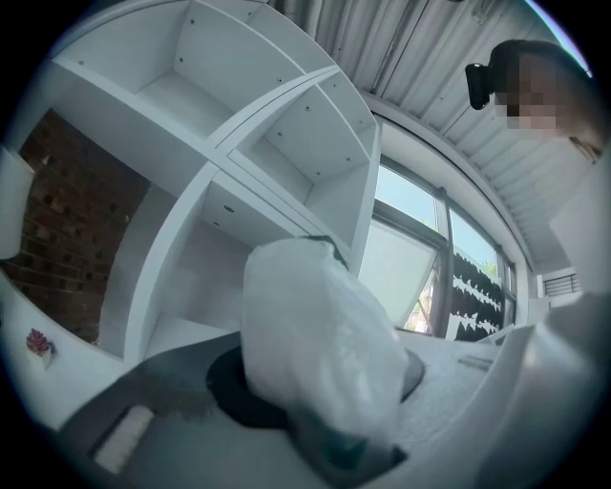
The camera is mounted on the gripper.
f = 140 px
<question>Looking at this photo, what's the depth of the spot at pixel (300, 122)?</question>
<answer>32.0 centimeters</answer>
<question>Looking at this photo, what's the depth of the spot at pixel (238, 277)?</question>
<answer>34.8 centimeters</answer>
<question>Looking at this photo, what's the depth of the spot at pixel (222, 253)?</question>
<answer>32.2 centimeters</answer>
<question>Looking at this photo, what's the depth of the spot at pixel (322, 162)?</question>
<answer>43.2 centimeters</answer>
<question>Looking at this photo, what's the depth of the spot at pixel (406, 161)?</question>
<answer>112.7 centimeters</answer>
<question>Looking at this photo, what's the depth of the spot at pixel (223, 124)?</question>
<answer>11.9 centimeters</answer>
